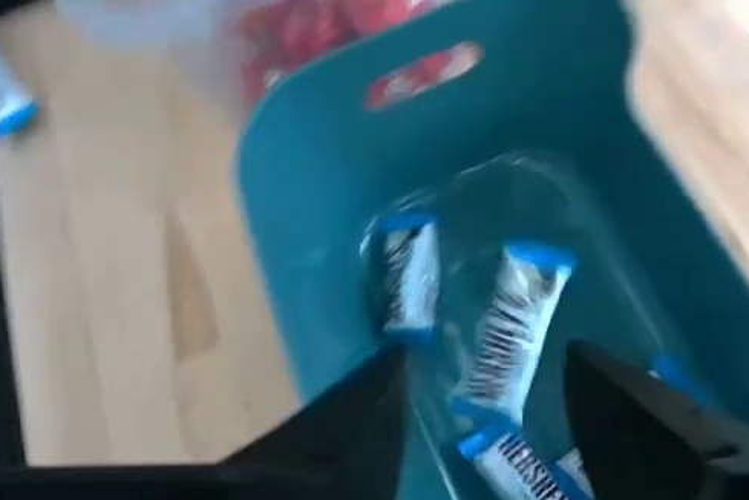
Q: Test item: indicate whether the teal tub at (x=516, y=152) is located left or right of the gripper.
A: Right
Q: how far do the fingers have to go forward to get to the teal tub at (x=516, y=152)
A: Approx. 23.0 centimetres
